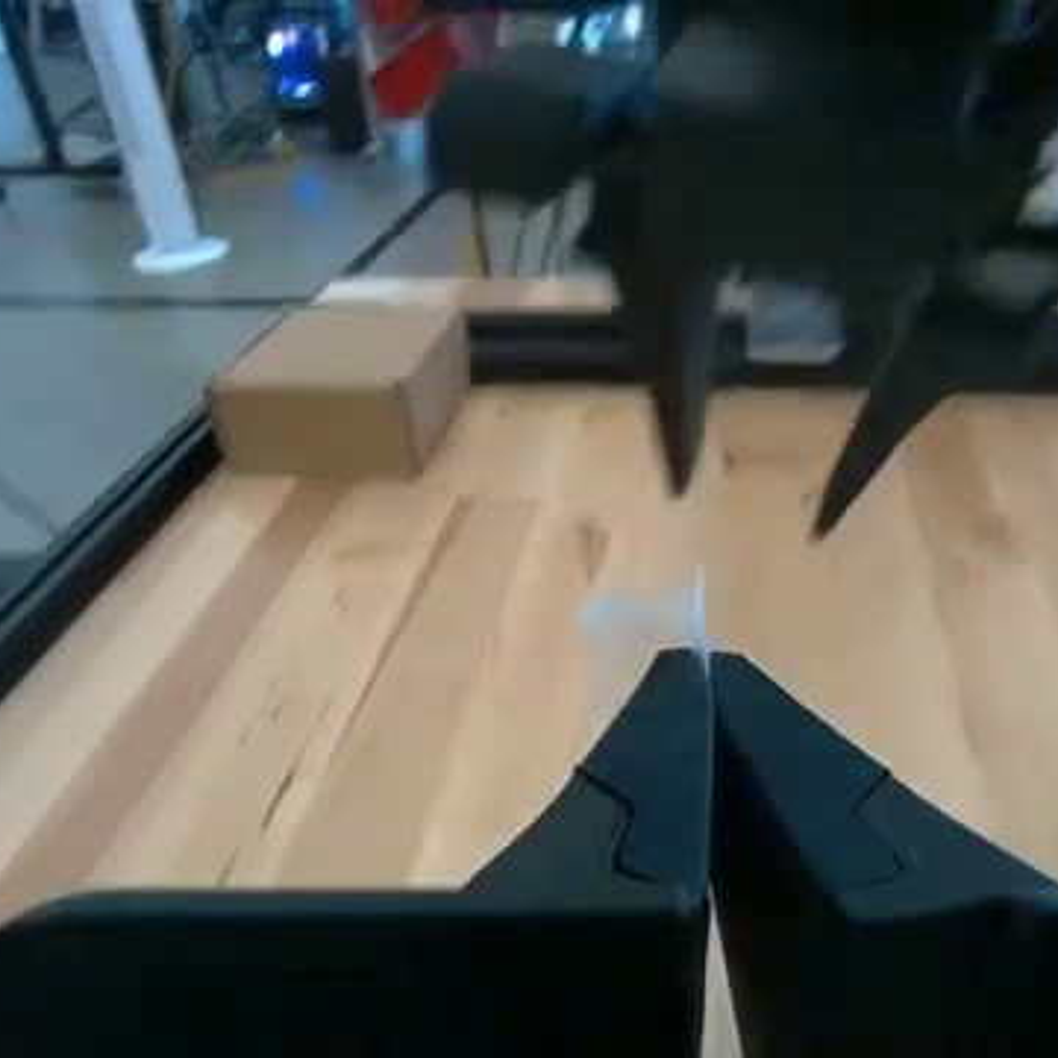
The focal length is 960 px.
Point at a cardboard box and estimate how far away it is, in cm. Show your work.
Location: (333, 401)
Edges: (210, 392), (465, 392)
Apparent span = 465 - 210 = 255 px
Real span ≈ 13.3 cm
Depth = focal length · real span / apparent span = 960 · 13.3 / 255 = 50.1 cm
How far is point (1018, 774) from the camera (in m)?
0.313
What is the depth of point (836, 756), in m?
0.078
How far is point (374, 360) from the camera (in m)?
0.486
